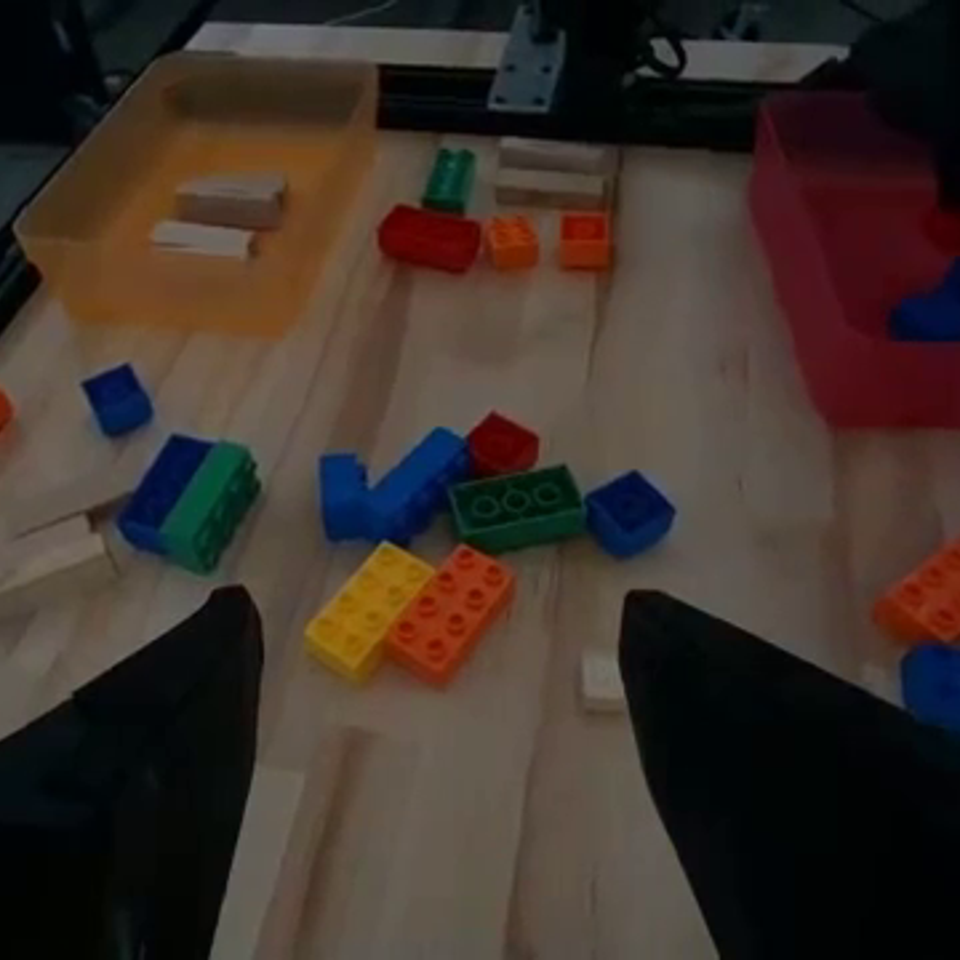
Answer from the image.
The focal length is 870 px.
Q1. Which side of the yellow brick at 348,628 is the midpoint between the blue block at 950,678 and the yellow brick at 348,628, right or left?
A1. Right.

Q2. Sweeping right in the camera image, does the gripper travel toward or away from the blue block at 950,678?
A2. Toward.

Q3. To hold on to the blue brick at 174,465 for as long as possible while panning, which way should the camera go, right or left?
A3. Left.

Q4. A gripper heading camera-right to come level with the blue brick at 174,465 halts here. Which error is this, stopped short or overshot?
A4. Overshot.

